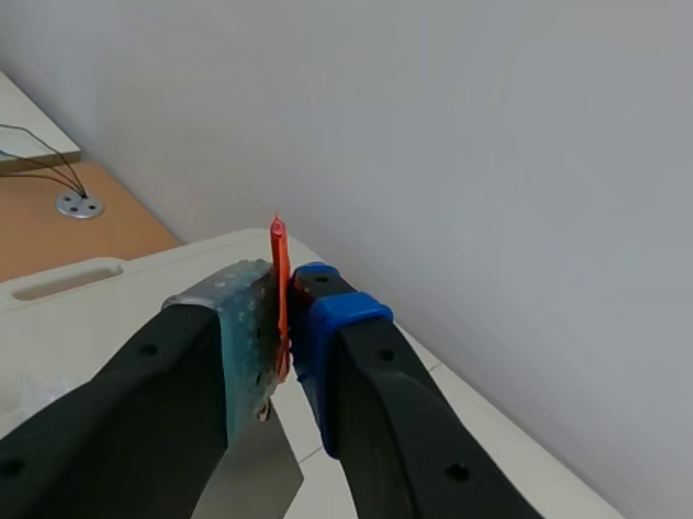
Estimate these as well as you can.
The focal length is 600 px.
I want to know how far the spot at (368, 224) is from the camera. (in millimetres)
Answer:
about 757 mm
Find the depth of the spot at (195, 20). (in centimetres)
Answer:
about 84.0 cm
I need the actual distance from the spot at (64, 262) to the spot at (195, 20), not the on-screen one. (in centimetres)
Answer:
about 40.5 cm
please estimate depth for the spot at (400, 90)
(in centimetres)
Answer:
about 67.4 cm
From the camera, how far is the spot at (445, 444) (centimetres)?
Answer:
about 7.0 cm
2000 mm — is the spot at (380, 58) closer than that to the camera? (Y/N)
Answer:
Y
